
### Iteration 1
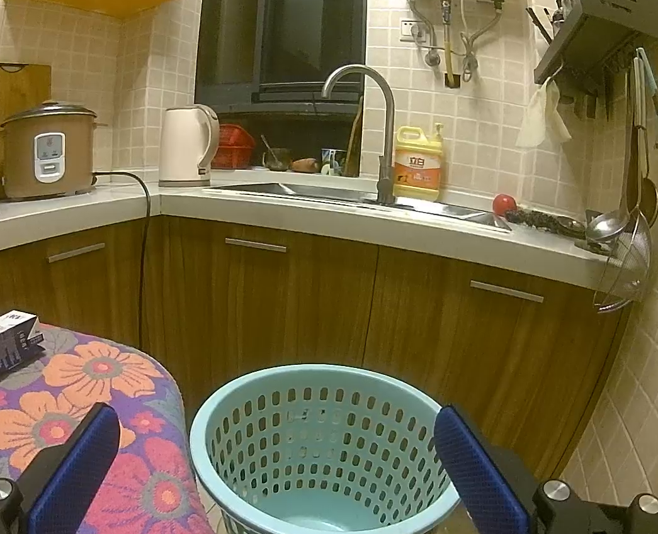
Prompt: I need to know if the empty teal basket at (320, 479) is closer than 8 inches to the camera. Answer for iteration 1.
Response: No


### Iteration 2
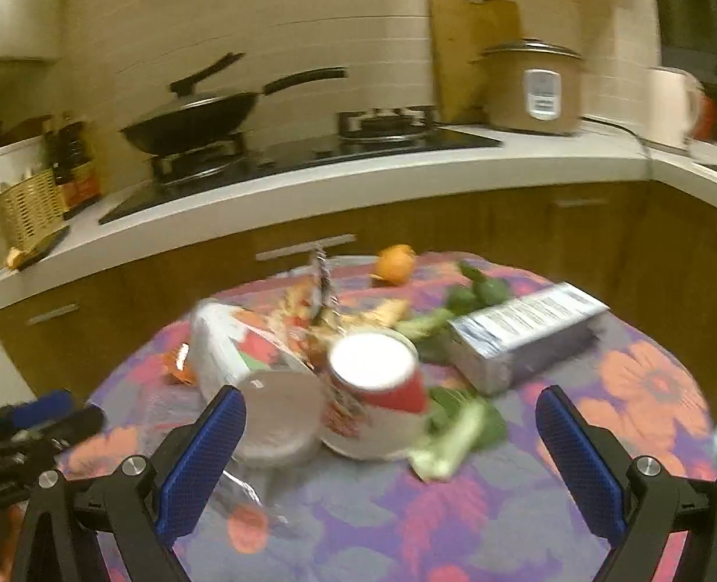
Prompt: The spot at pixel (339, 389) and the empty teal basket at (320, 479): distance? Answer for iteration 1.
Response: approx 5.8 inches

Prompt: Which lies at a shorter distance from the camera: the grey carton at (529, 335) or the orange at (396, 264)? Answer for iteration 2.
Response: Closer: the grey carton

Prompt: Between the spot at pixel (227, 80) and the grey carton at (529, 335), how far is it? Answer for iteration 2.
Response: Roughly 38.9 inches in a straight line.

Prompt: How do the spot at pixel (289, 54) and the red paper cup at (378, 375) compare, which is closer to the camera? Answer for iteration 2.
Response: The red paper cup at (378, 375) is closer.

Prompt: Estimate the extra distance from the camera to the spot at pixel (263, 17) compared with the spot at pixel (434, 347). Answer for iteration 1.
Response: Estimated 22.7 inches.

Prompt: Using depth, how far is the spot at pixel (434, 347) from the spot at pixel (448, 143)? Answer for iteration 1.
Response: It's about 28.2 inches.

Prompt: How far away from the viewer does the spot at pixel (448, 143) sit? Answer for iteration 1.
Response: I'd estimate 45.2 inches.

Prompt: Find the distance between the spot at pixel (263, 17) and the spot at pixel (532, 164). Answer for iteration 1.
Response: approx 43.7 inches

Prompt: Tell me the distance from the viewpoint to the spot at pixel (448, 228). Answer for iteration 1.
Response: Roughly 25.5 inches.

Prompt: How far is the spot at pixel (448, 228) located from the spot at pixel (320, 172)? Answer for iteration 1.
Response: Somewhere around 30.4 inches.

